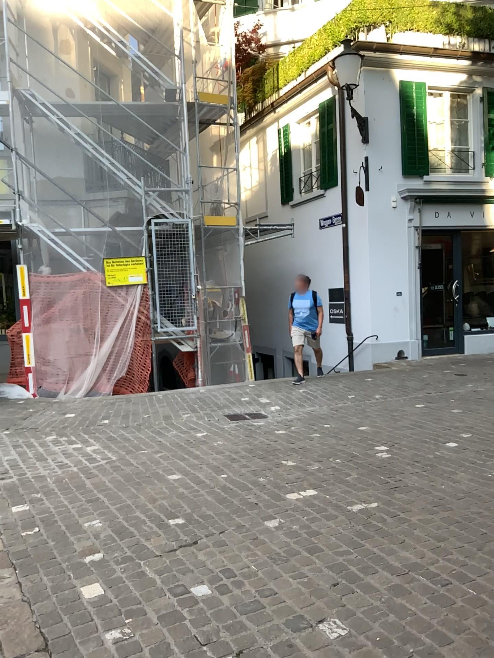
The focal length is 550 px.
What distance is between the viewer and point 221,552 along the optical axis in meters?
2.84

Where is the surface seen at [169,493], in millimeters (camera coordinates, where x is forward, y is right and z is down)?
(3764, -522, 1180)

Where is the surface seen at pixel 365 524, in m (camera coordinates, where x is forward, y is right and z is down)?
(3.11, 0.68, 1.15)

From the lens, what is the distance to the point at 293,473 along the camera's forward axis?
4.11 meters

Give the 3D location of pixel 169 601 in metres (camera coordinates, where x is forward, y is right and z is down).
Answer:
(2.40, -0.33, 1.23)

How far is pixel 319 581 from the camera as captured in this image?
8.23ft

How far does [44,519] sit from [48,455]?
1.57 m

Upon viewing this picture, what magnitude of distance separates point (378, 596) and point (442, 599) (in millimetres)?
263

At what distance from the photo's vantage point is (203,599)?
2.41m

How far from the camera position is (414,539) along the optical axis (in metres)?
2.88

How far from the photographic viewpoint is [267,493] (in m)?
3.68

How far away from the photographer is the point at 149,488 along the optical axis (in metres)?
3.89

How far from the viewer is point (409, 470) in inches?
160

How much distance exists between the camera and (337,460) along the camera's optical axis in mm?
4410
